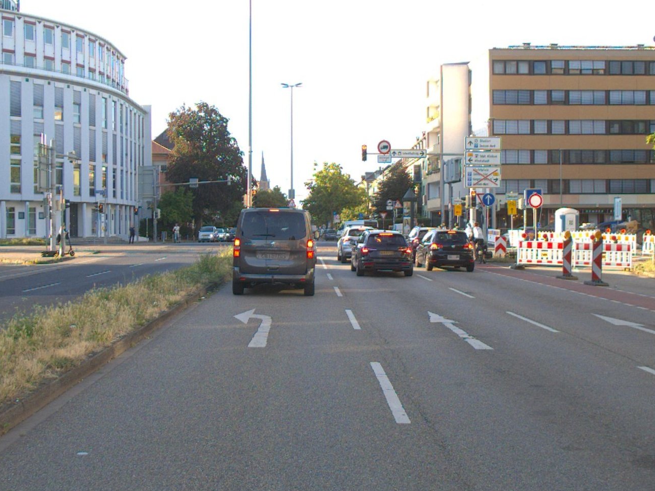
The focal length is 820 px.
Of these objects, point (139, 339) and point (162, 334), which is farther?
point (162, 334)

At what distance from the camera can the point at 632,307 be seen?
16440 mm

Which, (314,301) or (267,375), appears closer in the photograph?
(267,375)

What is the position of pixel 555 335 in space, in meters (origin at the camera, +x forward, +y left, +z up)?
(11.90, -3.26, -1.22)

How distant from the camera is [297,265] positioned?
1772 cm

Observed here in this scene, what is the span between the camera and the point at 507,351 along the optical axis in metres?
10.3

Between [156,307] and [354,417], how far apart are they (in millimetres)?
7304

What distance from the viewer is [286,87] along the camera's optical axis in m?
78.0

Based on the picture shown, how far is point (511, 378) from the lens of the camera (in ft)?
28.1

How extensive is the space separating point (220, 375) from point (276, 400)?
1.44 metres

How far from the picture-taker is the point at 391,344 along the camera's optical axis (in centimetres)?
1086

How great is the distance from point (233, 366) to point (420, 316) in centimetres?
588

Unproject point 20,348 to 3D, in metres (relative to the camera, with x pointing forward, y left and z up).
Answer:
(8.53, 3.24, -1.03)

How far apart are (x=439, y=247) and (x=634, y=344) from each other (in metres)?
18.9

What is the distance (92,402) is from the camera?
278 inches

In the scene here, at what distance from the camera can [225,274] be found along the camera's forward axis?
2305cm

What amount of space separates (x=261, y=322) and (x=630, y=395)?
662cm

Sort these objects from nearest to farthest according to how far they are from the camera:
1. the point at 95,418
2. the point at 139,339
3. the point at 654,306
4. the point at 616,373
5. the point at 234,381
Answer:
the point at 95,418
the point at 234,381
the point at 616,373
the point at 139,339
the point at 654,306

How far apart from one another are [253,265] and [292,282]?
2.96 ft

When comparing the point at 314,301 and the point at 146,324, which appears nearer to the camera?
the point at 146,324

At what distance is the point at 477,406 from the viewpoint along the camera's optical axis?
7.13m

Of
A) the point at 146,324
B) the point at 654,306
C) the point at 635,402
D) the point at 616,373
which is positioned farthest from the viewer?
the point at 654,306

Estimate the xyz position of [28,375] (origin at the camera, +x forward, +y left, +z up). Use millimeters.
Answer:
(7041, 2595, -1071)
